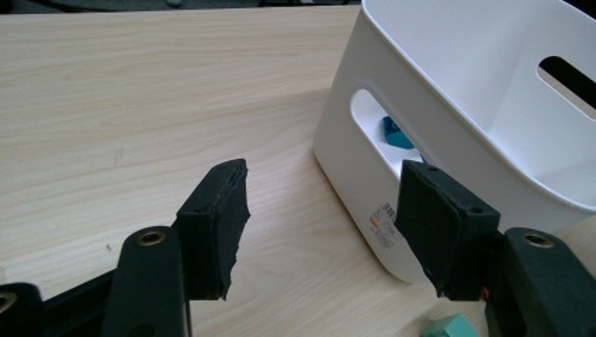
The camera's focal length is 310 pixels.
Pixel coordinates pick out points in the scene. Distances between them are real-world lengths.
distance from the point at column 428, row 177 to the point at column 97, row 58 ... 35.8 centimeters
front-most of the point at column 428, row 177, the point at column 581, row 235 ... the point at column 428, row 177
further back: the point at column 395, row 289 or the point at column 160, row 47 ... the point at column 160, row 47
